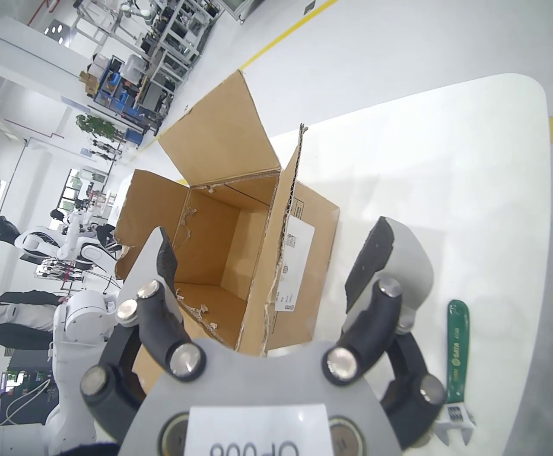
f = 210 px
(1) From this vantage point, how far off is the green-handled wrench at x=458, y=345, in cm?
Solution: 20.9 cm
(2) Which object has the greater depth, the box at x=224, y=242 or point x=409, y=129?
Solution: the box at x=224, y=242
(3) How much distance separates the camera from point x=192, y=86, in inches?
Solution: 154.1 in
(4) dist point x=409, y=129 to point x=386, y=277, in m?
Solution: 0.337 m
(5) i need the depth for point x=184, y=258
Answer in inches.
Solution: 18.2 in
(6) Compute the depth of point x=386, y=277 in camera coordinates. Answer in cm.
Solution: 7.7 cm
